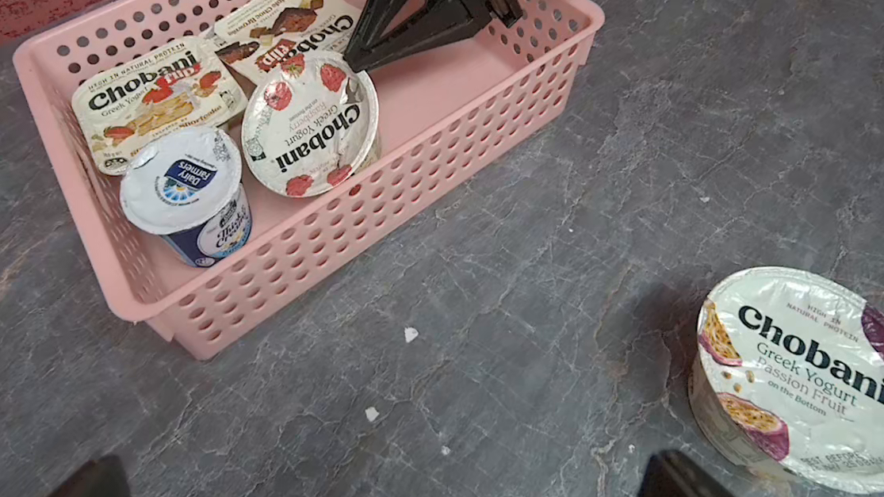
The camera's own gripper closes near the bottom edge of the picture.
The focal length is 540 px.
With respect to the gripper, is the pink basket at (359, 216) located on the left or on the right?
left
The pink basket — how far ahead of the fingertips along the approach axis in cm?
21.5
